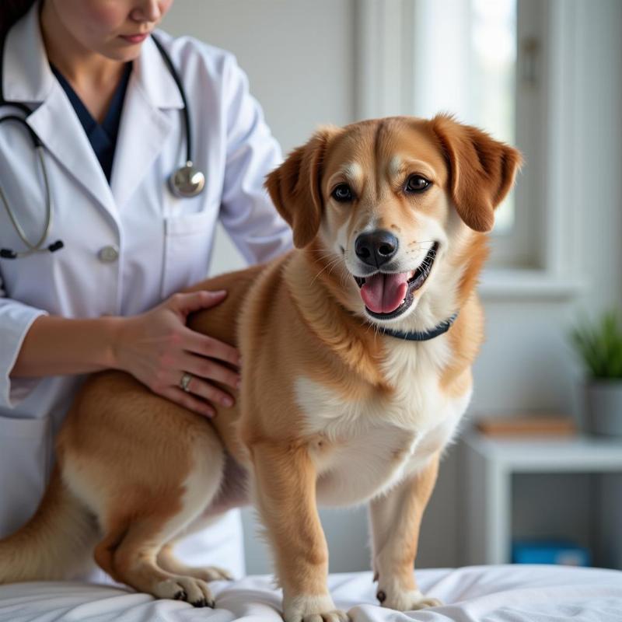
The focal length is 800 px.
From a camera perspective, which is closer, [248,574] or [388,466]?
[388,466]

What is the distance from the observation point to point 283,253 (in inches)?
59.1

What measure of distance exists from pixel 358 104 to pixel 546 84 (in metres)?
0.59

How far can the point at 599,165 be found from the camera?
7.96 feet

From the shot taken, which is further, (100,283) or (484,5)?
(484,5)

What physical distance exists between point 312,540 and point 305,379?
0.71ft

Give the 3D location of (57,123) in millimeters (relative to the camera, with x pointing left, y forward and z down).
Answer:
(414, 1309, -306)

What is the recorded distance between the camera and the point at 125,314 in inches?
55.3

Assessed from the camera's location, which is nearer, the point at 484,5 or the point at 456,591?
the point at 456,591

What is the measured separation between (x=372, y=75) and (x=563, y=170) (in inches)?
25.1

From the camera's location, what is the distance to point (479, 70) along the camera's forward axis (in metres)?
2.55

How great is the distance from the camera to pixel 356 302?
1.11m

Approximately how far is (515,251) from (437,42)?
2.30ft

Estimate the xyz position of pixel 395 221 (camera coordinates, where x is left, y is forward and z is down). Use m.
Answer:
(-0.11, 1.06, -0.12)

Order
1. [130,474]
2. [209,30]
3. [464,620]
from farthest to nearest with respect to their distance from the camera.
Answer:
[209,30], [130,474], [464,620]

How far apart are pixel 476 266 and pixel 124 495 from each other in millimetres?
639

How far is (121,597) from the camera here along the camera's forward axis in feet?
3.67

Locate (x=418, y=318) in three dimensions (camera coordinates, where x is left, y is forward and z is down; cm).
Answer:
(-15, 113, 1)

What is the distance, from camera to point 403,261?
1041 mm

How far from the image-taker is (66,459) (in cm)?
131

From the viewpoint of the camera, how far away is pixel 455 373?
114 cm

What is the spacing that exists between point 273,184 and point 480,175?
308mm

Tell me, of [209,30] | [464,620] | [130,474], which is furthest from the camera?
[209,30]
